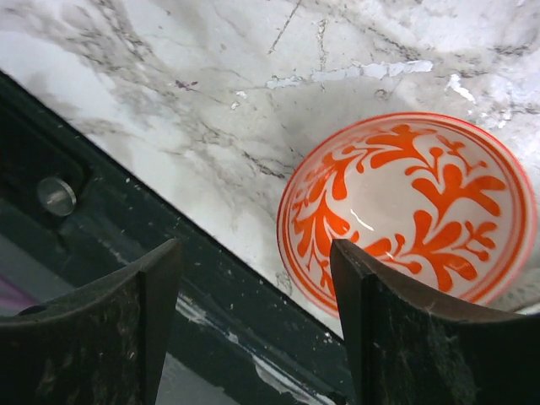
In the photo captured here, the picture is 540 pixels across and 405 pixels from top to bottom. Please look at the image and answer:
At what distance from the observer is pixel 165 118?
0.701 feet

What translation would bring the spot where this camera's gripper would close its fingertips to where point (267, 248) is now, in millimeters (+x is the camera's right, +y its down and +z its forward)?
(4, 14, 90)

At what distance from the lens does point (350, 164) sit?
0.186 m

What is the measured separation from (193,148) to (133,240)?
0.093 meters

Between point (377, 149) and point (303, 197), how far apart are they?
0.156 feet

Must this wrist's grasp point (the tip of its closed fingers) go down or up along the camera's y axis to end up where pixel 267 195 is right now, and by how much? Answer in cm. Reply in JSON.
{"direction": "up", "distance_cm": 2.4}

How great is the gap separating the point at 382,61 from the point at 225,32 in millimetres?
89

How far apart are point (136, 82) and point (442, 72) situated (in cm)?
18.0

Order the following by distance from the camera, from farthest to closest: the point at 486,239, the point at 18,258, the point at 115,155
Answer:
the point at 18,258 → the point at 115,155 → the point at 486,239

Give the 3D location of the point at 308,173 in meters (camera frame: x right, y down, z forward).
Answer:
(0.018, -0.015, 0.162)

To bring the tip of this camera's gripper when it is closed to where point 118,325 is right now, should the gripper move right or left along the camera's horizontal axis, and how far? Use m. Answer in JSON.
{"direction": "left", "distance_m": 0.031}

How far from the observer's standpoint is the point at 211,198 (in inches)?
9.09

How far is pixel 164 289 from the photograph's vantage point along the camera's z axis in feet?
0.386

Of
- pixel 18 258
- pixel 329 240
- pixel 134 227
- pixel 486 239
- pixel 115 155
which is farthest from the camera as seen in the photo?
pixel 18 258

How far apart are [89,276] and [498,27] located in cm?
32.6

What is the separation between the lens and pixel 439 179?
0.179 m

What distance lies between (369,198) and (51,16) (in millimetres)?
222

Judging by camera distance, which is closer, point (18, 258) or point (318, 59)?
point (318, 59)

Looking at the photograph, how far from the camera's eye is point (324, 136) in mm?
201

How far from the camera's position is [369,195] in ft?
0.648

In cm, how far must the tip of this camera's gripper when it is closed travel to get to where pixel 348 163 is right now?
7.3

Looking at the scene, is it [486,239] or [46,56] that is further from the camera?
[46,56]

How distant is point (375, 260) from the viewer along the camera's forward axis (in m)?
0.113

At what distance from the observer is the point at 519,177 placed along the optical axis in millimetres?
137

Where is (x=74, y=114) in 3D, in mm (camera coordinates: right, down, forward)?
(-134, -61, 224)

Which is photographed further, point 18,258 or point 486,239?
point 18,258

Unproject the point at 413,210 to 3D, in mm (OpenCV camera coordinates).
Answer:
(83, 4, 194)
